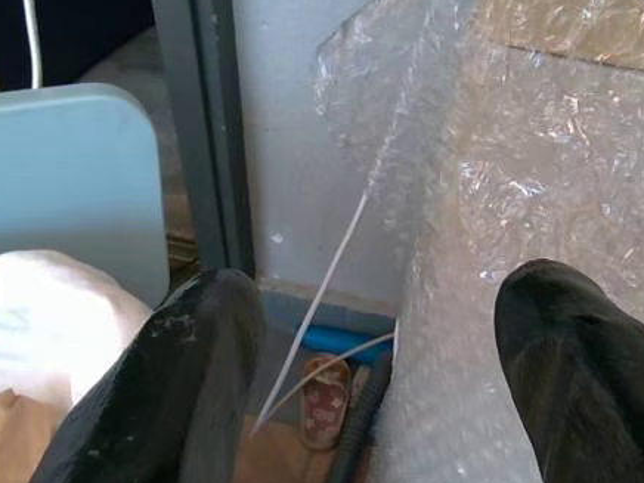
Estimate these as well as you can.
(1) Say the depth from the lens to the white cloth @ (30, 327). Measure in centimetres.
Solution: Roughly 33.0 cm
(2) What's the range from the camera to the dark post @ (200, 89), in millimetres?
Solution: Roughly 798 mm
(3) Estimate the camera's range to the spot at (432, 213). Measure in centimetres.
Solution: Roughly 19.3 cm
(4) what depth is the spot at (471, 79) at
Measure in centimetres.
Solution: Roughly 15.6 cm
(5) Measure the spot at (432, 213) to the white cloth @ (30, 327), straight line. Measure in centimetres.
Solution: Roughly 24.5 cm
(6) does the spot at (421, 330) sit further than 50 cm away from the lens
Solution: No
